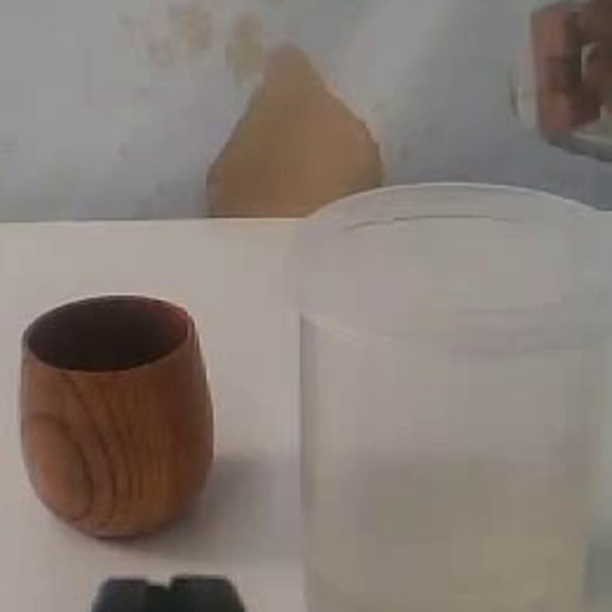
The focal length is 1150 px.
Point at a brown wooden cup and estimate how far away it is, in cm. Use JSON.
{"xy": [118, 411], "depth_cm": 40.4}
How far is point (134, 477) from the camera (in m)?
0.417
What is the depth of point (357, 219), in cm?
35.0
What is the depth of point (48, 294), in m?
0.634
